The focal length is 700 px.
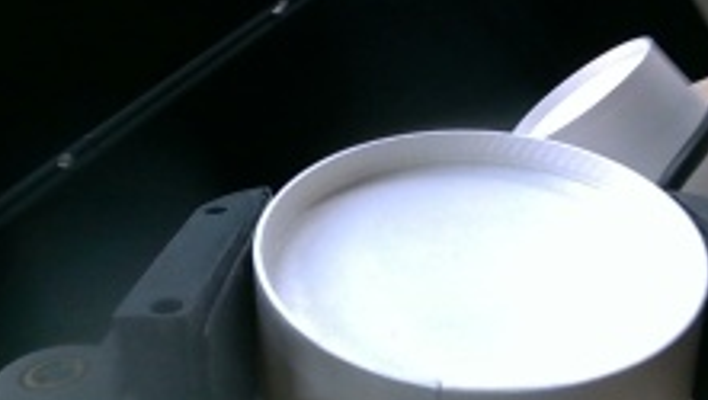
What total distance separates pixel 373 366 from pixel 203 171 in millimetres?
1354

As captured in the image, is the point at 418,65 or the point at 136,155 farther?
the point at 418,65

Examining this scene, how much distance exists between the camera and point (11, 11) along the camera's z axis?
49.69 inches

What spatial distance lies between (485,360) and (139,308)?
0.119 feet

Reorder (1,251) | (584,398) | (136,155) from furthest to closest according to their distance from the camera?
(136,155) → (1,251) → (584,398)

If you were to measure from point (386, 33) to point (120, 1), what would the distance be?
0.57m

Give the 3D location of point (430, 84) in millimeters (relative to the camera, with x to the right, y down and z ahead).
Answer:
(184, -272, 1637)

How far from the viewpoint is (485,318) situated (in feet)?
0.26

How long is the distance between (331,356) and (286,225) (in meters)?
0.03

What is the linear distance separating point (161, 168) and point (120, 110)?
12.9 centimetres

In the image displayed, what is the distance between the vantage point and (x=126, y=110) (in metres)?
1.31

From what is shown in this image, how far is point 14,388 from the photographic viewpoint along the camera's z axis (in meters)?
0.07

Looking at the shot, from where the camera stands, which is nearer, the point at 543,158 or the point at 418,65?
the point at 543,158

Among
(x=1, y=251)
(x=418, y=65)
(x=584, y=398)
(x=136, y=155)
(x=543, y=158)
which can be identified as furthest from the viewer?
(x=418, y=65)

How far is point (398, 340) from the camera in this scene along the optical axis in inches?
3.05

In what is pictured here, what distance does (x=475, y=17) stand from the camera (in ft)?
5.50

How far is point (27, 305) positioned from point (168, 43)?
0.54m

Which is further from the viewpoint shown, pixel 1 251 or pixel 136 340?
pixel 1 251

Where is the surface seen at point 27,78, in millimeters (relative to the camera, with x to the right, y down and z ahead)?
(-569, -213, 1256)

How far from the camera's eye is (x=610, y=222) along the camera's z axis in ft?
0.30

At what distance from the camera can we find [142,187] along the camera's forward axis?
1.33 meters

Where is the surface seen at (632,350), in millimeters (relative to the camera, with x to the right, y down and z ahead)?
(30, 16, 72)

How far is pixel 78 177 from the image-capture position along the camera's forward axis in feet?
4.18
